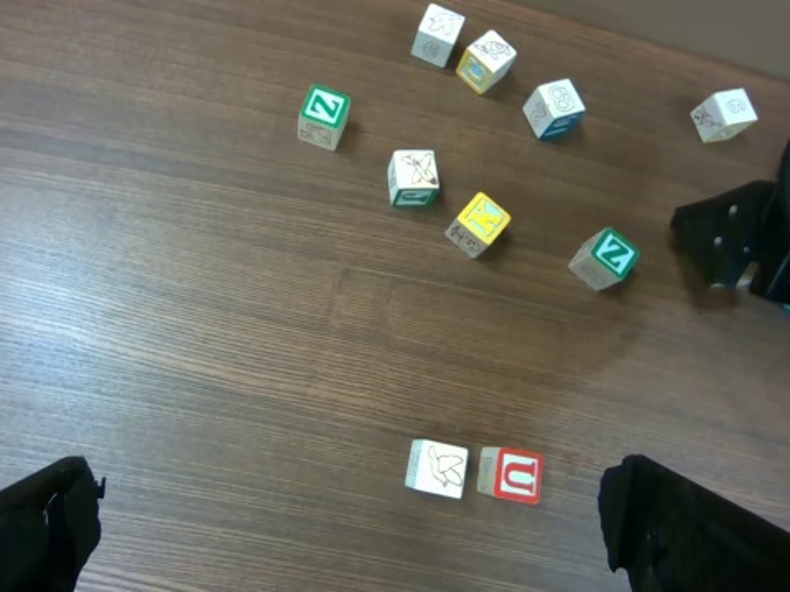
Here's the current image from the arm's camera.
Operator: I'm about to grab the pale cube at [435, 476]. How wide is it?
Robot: 3.4 cm
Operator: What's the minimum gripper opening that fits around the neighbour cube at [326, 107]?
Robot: 3.2 cm
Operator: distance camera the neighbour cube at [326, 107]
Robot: 38.3 cm
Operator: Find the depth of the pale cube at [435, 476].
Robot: 32.7 cm
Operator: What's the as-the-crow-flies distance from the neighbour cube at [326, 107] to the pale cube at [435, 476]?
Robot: 26.2 cm
